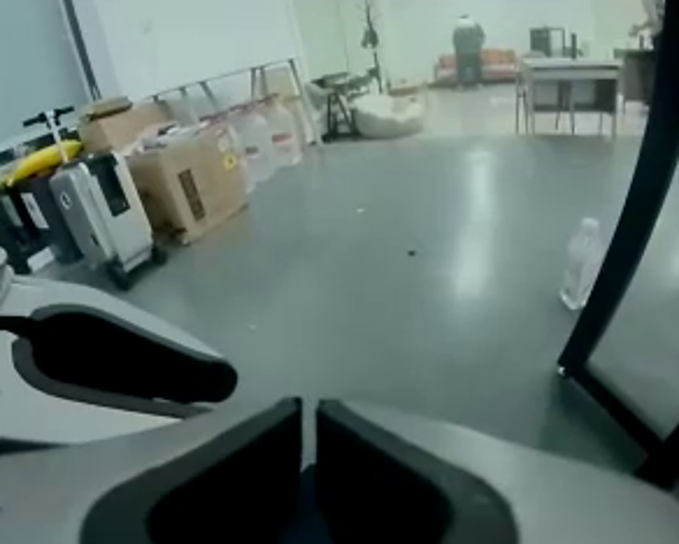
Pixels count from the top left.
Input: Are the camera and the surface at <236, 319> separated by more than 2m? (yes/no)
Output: No.
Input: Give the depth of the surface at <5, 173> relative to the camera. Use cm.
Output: 154.4cm.
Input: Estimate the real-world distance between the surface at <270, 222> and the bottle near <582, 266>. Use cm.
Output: 131.5cm.
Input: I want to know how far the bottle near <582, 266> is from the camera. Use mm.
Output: 767mm.
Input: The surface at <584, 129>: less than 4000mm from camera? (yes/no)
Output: Yes.
